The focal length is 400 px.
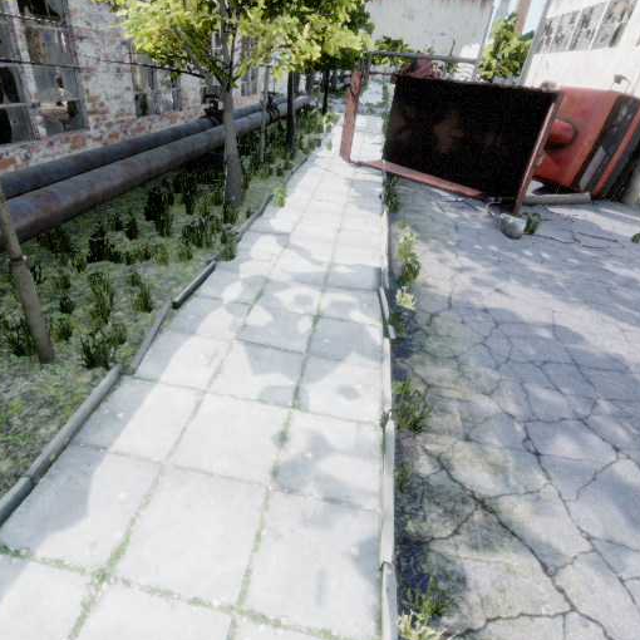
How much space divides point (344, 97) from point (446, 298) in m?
43.0

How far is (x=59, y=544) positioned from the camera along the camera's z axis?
9.74ft

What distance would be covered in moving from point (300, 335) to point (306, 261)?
98.5 inches

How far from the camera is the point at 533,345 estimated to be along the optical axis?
6.18 metres

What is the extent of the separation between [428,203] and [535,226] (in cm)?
301

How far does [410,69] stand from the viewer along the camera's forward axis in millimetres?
67175

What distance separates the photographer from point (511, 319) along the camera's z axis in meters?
6.77

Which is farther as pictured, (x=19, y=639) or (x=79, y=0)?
(x=79, y=0)

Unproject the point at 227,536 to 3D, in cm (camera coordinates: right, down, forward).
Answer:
(-75, 174, 321)

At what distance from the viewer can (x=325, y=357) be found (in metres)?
5.33

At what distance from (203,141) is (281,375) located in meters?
8.74

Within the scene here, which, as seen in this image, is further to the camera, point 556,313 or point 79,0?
point 79,0

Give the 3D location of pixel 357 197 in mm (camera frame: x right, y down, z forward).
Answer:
(1049, -3622, 11889)

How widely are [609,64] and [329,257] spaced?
28251mm

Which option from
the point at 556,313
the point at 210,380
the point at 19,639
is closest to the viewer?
the point at 19,639

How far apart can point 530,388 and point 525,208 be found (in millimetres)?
9151

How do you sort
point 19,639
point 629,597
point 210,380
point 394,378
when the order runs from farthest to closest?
point 394,378 → point 210,380 → point 629,597 → point 19,639

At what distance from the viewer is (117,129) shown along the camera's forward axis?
39.8 ft

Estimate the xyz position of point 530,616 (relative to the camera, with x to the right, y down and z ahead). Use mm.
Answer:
(1510, 2149, 3073)

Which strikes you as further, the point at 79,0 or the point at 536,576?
the point at 79,0

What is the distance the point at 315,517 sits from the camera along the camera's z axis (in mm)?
3455

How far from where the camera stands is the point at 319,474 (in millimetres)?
3812

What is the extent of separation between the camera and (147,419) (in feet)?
13.4
